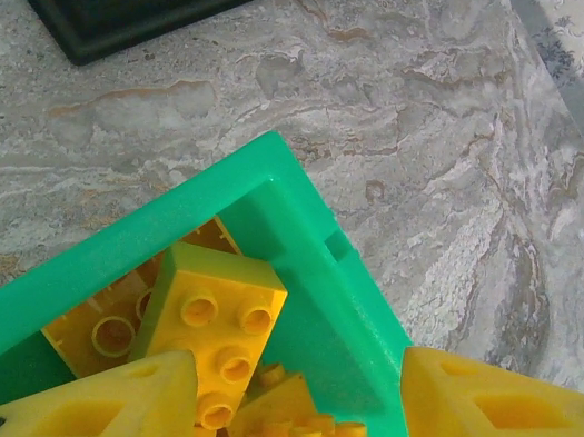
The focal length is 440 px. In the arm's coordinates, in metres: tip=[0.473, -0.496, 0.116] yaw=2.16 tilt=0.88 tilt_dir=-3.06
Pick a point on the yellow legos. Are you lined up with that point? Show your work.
Yellow legos: pixel (217, 319)
Spot straight below the gripper: (238, 365)
Gap right in the picture ~ -0.007 m
Gap up in the picture ~ 0.012 m
Picture right, in the arm's axes = (cos(yaw), sin(yaw)) = (cos(2.16), sin(2.16)) = (-0.556, 0.831)
Picture up, in the arm's axes = (-sin(yaw), cos(yaw)) = (-0.831, -0.556)
Move = gap right * picture right + gap up * picture up = -0.007 * (-0.556, 0.831) + 0.012 * (-0.831, -0.556) = (-0.006, -0.012) m
Goal = tip + move = (0.473, -0.496) + (-0.006, -0.012) = (0.467, -0.508) m
Length of the move = sqrt((-0.006)**2 + (-0.012)**2) = 0.013 m
Lined up (within 0.02 m)? 0.013 < 0.02, so yes
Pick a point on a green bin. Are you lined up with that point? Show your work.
Green bin: pixel (296, 208)
Spot straight below the gripper: (238, 365)
Gap right in the picture ~ 0.004 m
Gap up in the picture ~ 0.039 m
Picture right, in the arm's axes = (cos(yaw), sin(yaw)) = (cos(2.16), sin(2.16)) = (-0.556, 0.831)
Picture up, in the arm's axes = (-sin(yaw), cos(yaw)) = (-0.831, -0.556)
Move = gap right * picture right + gap up * picture up = 0.004 * (-0.556, 0.831) + 0.039 * (-0.831, -0.556) = (-0.035, -0.018) m
Goal = tip + move = (0.473, -0.496) + (-0.035, -0.018) = (0.438, -0.514) m
Length of the move = sqrt((-0.035)**2 + (-0.018)**2) = 0.039 m
Lined up (within 0.02 m)? 0.039 >= 0.02, so no
